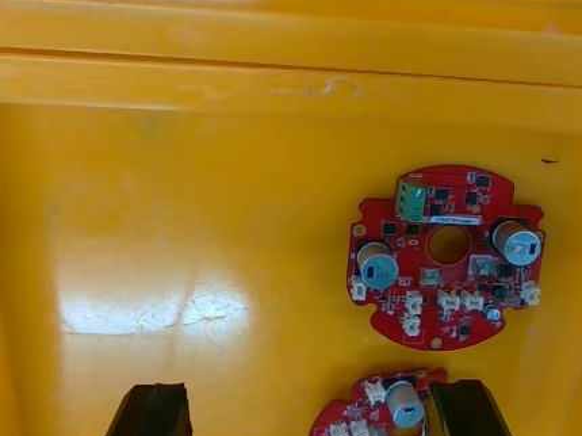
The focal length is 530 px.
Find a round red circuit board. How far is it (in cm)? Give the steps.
Pixel: (443, 267)
Endpoints: (349, 250), (539, 265)
Span in the image = √((539 − 349)² + (265 − 250)²) = 191 px
Real span ≈ 9.0 cm
Distance from the camera = focal length × real span ÷ span in the image = 530 × 9.0 ÷ 191 = 25.0 cm
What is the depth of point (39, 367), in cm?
27.1
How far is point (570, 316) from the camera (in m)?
0.27
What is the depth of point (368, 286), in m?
0.23
